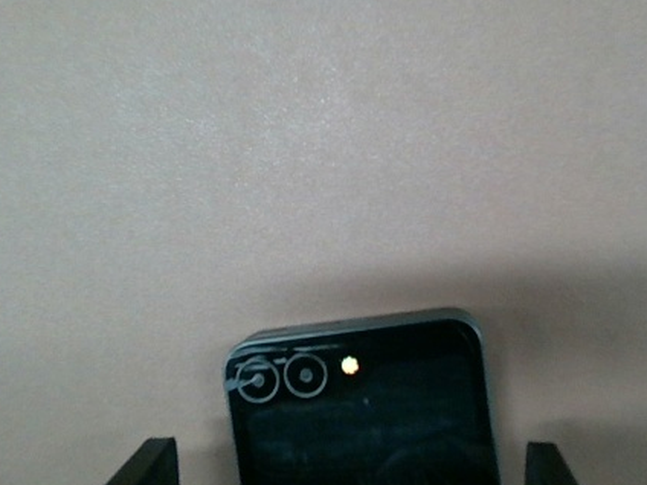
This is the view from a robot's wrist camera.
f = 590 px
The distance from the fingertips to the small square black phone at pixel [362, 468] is 0.6 centimetres.
